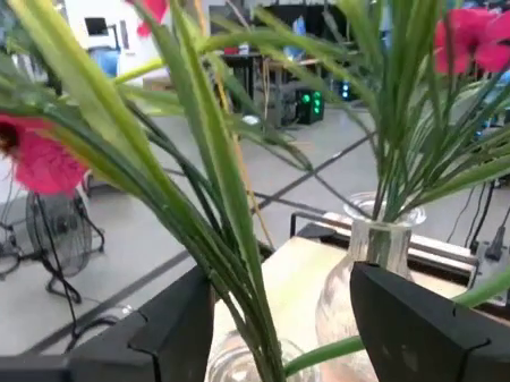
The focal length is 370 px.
In the approach direction, what's the distance between the fingertips and the vase seen at x=380, y=238, in inches? Tell me briefly.
=> 4.4 inches along the approach axis.
How should I move, left or right, to get my gripper in line with the vase seen at x=380, y=238? Tell me briefly.
=> Pretty sure it's right.
